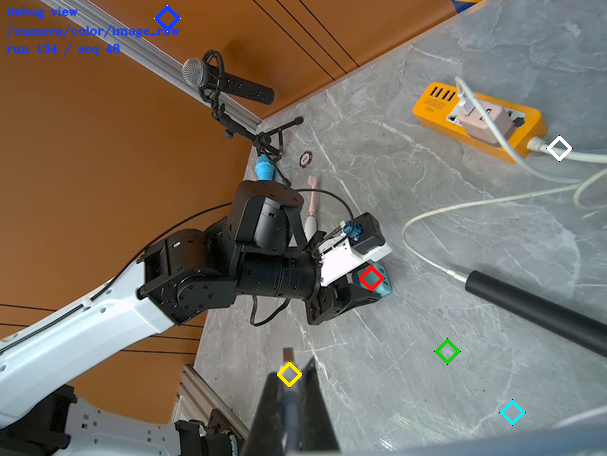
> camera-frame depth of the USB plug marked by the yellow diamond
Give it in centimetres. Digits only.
9.0
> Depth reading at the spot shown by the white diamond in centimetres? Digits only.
30.2
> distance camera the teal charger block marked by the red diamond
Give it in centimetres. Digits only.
38.7
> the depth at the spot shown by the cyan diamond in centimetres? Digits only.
27.8
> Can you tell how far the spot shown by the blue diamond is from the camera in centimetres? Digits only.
61.4
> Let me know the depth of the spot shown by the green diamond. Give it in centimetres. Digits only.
33.2
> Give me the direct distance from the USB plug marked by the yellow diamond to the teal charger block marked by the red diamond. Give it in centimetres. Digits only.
31.4
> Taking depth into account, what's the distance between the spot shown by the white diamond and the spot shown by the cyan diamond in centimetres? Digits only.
25.3
